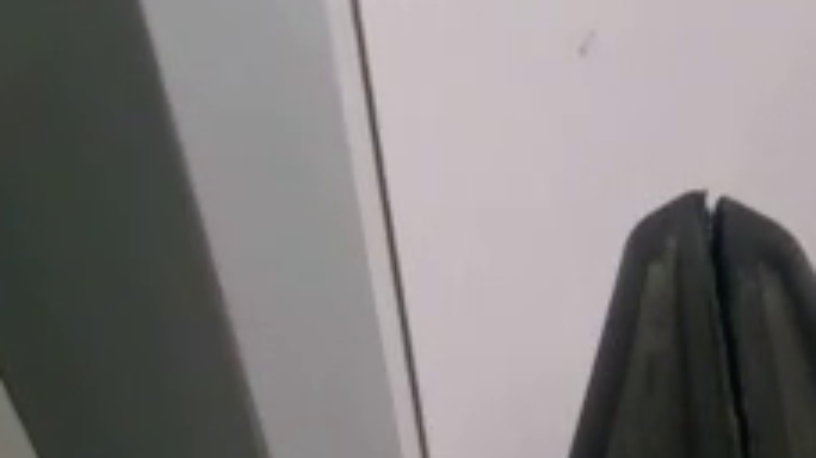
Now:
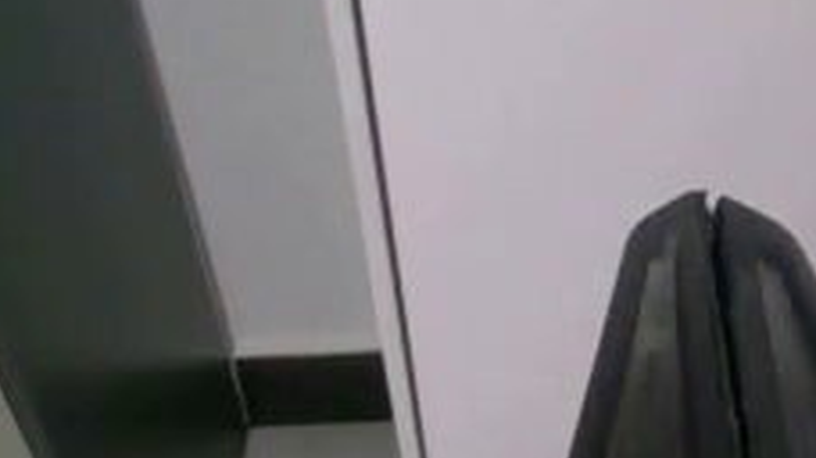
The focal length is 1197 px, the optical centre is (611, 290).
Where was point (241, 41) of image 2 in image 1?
[306, 321]
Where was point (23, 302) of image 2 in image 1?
out of view
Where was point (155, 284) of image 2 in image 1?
out of view
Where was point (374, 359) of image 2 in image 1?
out of view
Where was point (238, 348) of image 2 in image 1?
out of view
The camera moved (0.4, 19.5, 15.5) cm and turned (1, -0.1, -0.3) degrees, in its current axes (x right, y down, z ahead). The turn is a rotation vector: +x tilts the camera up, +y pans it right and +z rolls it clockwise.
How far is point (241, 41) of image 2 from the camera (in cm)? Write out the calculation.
Same point in image 1: (306, 321)
Lens distortion: small
With the camera's turn undone = (306, 321) rotated by (-1, 0.1, 0.3) degrees = (308, 340)
Parallax in y = 340 − 41 = 299 px
Pixels from centre = 340 − 290 = 50 px
Depth = (focal length × move down − pixels from centre × move ahead) ÷ parallax = (1197 × 19.5 − 50 × 15.5) ÷ 299 = (23341.5 − 775) ÷ 299 = 22566.5 ÷ 299 = 75.5 cm
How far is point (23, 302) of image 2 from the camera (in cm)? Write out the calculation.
Same point in image 1: out of view, so can't triangulate
Depth ≈ 56.5 cm
